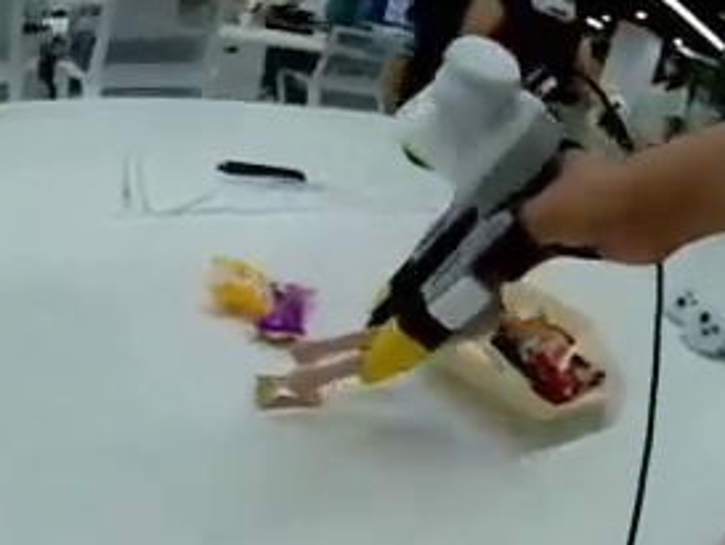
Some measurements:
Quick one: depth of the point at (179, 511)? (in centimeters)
It's roughly 27 cm from the lens.
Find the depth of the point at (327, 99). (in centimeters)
About 306 cm.
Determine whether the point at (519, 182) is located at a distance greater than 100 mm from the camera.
Yes.
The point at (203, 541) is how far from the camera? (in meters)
0.26 m from the camera.
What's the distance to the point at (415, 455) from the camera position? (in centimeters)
I'd say 36 cm.
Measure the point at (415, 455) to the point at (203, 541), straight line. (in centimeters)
I'd say 15 cm.
